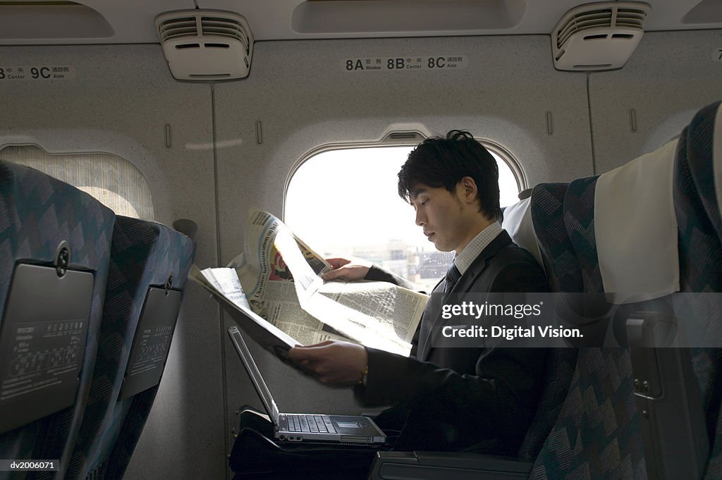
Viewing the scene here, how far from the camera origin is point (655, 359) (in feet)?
2.79

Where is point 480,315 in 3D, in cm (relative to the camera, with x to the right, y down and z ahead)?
(34, 21, 162)

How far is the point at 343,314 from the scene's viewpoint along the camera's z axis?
2070 millimetres

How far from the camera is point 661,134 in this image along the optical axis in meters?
2.80

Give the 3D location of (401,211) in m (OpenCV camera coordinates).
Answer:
(0.20, -0.14, 2.81)

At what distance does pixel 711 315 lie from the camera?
924mm

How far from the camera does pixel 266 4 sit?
241cm

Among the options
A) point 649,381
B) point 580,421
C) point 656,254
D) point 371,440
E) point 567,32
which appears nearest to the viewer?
point 649,381

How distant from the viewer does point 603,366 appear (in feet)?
4.46

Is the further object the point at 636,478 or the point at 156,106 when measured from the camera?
the point at 156,106

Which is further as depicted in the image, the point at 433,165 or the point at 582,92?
the point at 582,92

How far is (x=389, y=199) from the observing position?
2.82 meters

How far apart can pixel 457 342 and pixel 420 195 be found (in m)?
0.59

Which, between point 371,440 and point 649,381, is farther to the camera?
point 371,440

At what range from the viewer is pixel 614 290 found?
47.6 inches

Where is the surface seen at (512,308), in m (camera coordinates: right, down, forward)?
(0.41, 0.19, 1.55)

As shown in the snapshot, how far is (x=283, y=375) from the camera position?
8.69 ft

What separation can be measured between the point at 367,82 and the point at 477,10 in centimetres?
62

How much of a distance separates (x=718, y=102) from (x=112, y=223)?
4.21ft

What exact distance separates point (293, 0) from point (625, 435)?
6.59 feet

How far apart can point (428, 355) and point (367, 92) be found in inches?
55.4

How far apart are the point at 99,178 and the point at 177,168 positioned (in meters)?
0.38

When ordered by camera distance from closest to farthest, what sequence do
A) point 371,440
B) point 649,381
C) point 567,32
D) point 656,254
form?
point 649,381 < point 656,254 < point 371,440 < point 567,32
